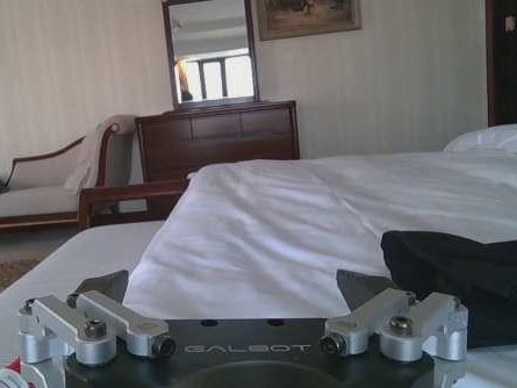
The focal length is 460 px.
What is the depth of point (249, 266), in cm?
63.5
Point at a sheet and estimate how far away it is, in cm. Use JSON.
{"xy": [255, 243], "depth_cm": 73.9}
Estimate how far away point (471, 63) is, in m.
3.61
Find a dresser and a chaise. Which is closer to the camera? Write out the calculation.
Dresser: pixel (179, 139), depth: about 336.0 cm
Chaise: pixel (48, 174), depth: about 382.4 cm
Comparison: 336.0 < 382.4
Answer: dresser
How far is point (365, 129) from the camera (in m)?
3.73
